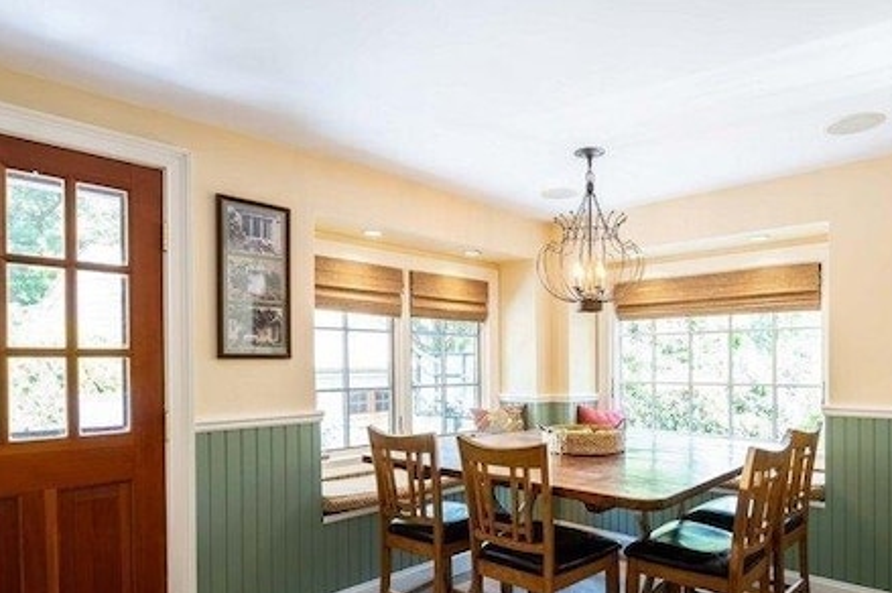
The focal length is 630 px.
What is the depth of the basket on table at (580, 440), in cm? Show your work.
Edges: (546, 440), (625, 440)
Real span ≈ 37.5 cm
Span in the image = 625 - 546 = 79 px
Distance from the camera = focal length · real span / span in the image = 630 · 37.5 / 79 = 299.1 cm
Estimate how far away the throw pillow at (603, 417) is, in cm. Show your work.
Edges: (576, 413), (624, 418)
Real span ≈ 33.3 cm
Span in the image = √((624 - 576)² + (418 - 413)²) = 48 px
Distance from the camera = focal length · real span / span in the image = 630 · 33.3 / 48 = 437.1 cm
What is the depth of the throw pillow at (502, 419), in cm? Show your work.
Edges: (472, 419), (525, 416)
Real span ≈ 34.1 cm
Span in the image = √((525 - 472)² + (419 - 416)²) = 53 px
Distance from the camera = focal length · real span / span in the image = 630 · 34.1 / 53 = 405.3 cm
